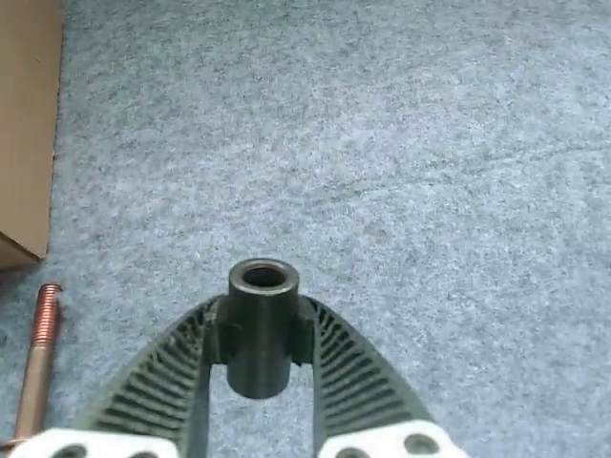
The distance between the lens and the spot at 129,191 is 8.9 inches.
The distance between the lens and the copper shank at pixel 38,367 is 7.0 inches.
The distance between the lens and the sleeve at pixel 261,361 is 4.5 inches.
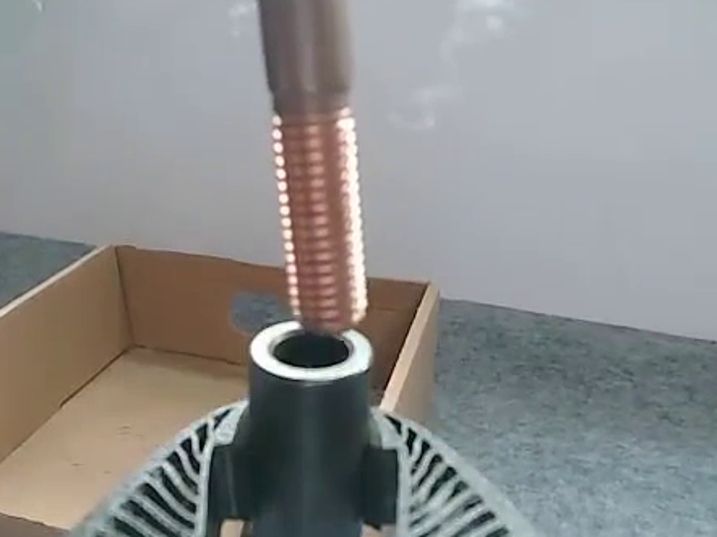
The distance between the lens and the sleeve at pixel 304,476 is 4.2 inches.
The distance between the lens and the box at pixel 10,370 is 13.3 inches.
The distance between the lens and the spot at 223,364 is 16.6 inches.
